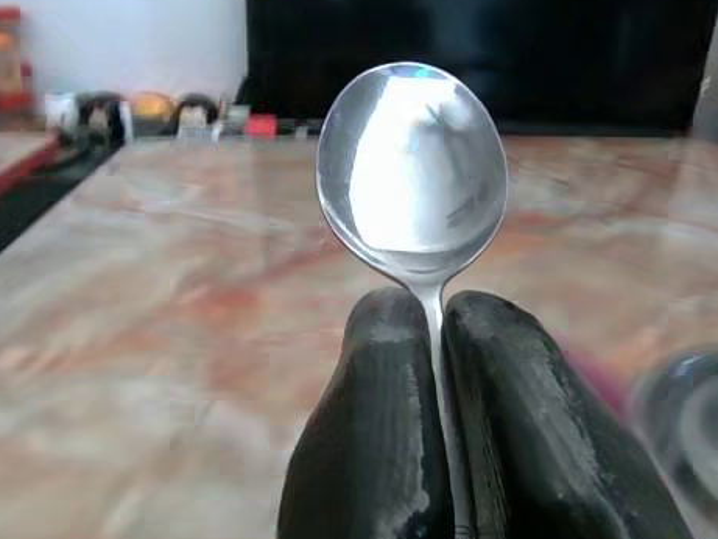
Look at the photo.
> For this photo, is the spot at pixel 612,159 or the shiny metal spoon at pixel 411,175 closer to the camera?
The nearer one is the shiny metal spoon at pixel 411,175.
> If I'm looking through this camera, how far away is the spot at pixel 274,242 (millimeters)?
Roughly 526 millimeters from the viewpoint.
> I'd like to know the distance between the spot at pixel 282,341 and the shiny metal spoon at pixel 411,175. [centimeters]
They're about 27.0 centimeters apart.
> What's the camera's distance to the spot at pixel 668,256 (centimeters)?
The depth is 50.0 centimeters.
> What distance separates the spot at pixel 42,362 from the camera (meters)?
Close to 0.366 meters.
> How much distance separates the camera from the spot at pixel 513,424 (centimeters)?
Its depth is about 6.5 centimeters.
